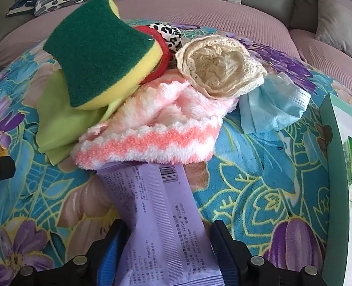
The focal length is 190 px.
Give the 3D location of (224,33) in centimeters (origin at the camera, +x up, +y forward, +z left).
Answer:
(21.2, 31.5, -9.3)

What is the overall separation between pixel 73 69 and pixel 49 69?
0.165 metres

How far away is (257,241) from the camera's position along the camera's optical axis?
0.106 m

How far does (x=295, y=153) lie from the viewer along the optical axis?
0.484 ft

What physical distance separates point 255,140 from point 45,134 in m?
0.187

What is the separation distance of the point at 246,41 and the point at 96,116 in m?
0.295

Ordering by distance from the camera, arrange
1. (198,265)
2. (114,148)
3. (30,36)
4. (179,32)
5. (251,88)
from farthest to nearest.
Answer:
(30,36), (179,32), (251,88), (114,148), (198,265)

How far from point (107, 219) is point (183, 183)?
56 mm

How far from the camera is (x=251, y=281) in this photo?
59 mm

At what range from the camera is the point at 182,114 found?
13.7cm

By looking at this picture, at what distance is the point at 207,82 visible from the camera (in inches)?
6.10

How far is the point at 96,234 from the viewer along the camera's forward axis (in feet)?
0.345

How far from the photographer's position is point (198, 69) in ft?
0.537

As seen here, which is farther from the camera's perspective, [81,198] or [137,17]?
[137,17]

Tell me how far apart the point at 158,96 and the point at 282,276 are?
0.450 ft

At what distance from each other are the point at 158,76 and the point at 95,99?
7.2 centimetres

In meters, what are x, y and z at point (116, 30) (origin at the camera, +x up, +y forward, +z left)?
(0.083, 0.116, 0.041)

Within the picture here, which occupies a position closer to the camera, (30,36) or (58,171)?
(58,171)

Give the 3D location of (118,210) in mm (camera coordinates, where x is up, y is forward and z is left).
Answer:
(-42, 111, 36)

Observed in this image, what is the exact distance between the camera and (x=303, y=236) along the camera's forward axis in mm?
105

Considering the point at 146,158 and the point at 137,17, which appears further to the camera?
the point at 137,17

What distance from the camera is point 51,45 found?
124 millimetres

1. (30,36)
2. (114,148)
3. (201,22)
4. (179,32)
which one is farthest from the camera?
(30,36)
